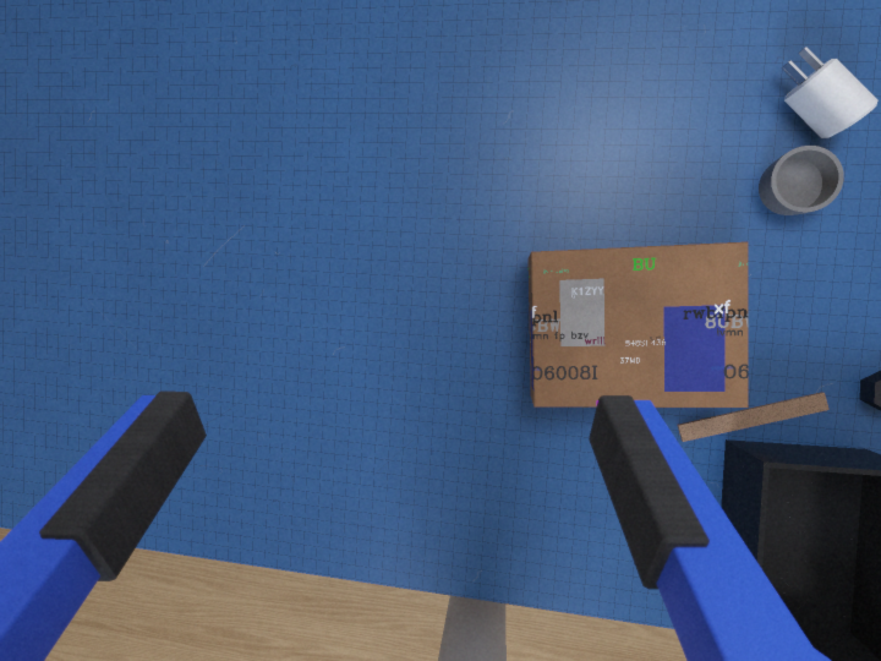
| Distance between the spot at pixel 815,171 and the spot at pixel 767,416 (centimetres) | 18.4cm |
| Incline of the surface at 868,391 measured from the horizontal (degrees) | 89 degrees |
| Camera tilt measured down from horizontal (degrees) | 82 degrees |
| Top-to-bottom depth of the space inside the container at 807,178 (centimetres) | 1.5cm |
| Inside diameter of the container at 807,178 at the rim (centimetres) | 4.0cm |
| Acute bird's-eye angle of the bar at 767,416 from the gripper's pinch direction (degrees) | 16 degrees |
